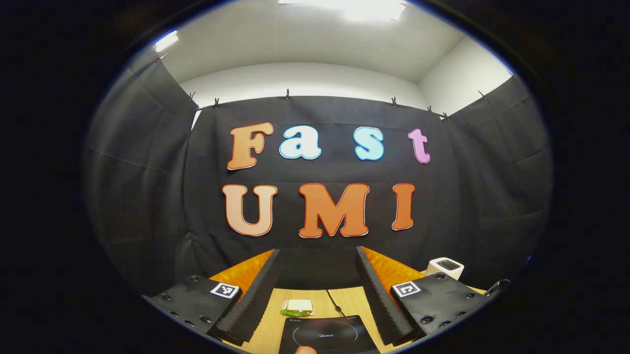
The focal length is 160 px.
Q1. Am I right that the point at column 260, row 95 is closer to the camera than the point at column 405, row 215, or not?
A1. No.

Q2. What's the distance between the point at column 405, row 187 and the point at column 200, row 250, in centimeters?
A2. About 128.7 centimetres.

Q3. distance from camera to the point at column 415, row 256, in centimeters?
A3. About 74.2 centimetres.

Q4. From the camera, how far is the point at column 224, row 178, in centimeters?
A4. About 77.6 centimetres.

